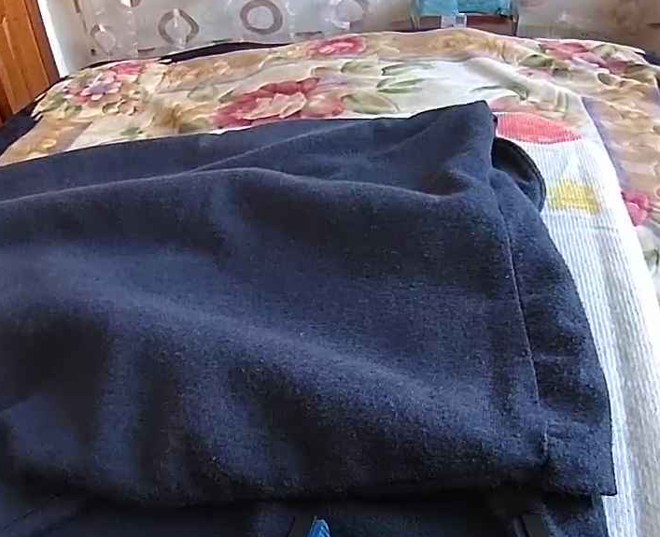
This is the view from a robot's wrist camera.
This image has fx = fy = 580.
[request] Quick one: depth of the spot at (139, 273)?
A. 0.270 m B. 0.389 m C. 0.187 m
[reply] C. 0.187 m
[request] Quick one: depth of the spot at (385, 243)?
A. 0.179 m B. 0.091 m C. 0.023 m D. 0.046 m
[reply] A. 0.179 m
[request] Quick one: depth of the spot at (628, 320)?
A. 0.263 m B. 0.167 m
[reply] B. 0.167 m
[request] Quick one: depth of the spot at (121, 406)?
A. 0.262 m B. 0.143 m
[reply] B. 0.143 m
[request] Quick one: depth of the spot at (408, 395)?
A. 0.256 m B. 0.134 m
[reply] B. 0.134 m
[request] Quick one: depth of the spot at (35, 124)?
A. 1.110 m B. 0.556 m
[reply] A. 1.110 m
